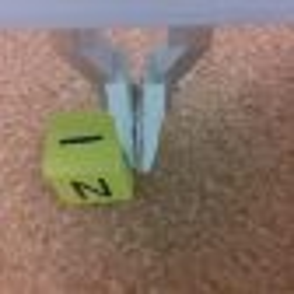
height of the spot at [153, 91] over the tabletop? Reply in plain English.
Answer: Measured up from the tabletop, the spot at [153, 91] is at 1.6 cm.
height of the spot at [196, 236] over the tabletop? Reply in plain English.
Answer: Measured up from the tabletop, the spot at [196, 236] is at 0.0 cm.
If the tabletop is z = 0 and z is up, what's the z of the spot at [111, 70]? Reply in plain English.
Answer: Measured up from the tabletop, the spot at [111, 70] is at 2.8 cm.
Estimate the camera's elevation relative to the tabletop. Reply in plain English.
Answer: The lens's height over the tabletop is 17.5 cm.
